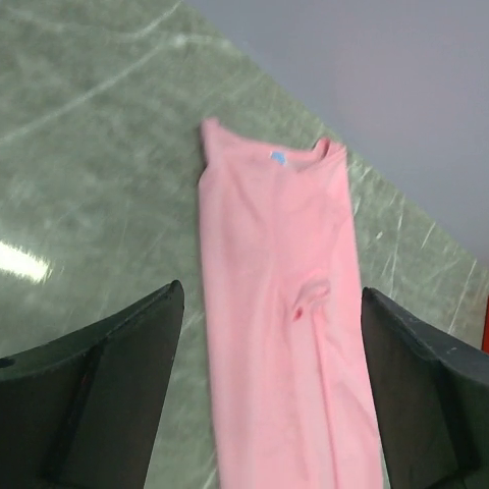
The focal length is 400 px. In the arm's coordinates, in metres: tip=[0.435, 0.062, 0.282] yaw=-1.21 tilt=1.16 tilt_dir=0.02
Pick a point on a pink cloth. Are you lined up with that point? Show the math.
Pink cloth: at (293, 408)
Going straight down, the gripper lands at: (99, 301)
Error right in the picture ≈ 0.227 m
Error up in the picture ≈ -0.119 m
Picture right, in the arm's axes = (cos(yaw), sin(yaw)) = (cos(-1.21), sin(-1.21)) = (0.353, -0.936)
Picture up, in the arm's axes = (-sin(yaw), cos(yaw)) = (0.936, 0.353)
Move = error right × picture right + error up × picture up = 0.227 × (0.353, -0.936) + (-0.119) × (0.936, 0.353) = (-0.031, -0.254) m
Target = tip + move = (0.435, 0.062) + (-0.031, -0.254) = (0.404, -0.192) m
Length of the move = √((-0.031)² + (-0.254)²) = 0.256 m
Lined up (within 0.02 m)? 0.256 ≥ 0.02, so no
